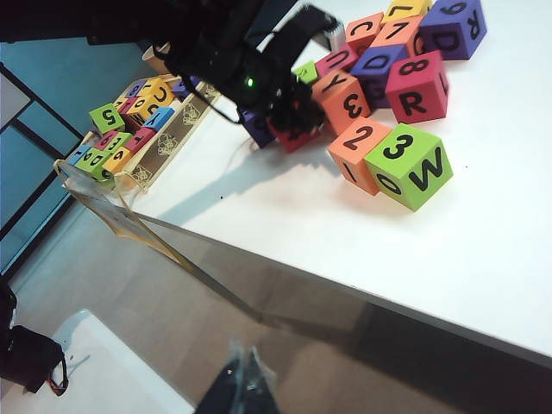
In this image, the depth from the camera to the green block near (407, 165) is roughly 0.337 meters.
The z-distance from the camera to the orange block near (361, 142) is 0.384 meters.
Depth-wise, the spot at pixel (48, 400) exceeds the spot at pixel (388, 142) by 0.115 meters.
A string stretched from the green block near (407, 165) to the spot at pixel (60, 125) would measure 2.800 meters.
